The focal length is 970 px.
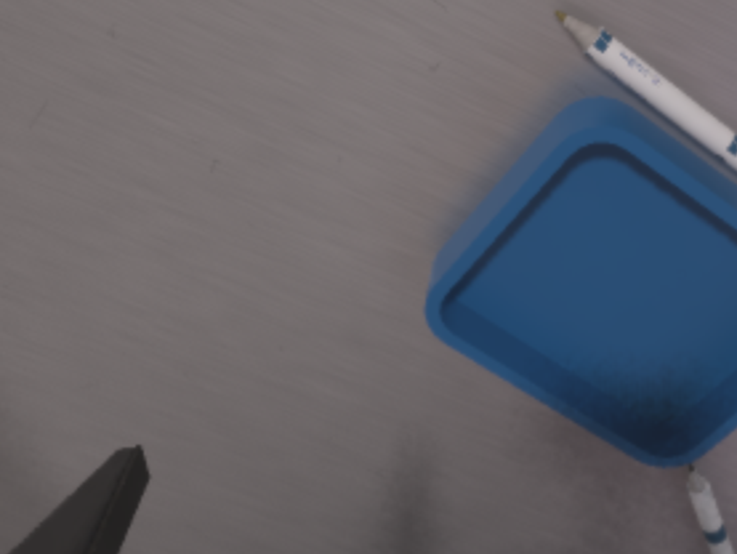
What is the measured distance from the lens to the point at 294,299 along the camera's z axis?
0.467m

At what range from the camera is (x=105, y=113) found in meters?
0.426

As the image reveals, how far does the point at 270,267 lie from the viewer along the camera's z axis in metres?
0.458

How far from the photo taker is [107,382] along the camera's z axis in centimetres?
51.3

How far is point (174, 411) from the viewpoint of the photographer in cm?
51.9

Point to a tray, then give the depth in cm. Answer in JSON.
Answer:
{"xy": [634, 288], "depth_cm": 43.0}

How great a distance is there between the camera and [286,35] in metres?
0.393

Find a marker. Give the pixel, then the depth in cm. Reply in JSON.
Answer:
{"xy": [671, 102], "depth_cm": 36.9}

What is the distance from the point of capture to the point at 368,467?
0.522m
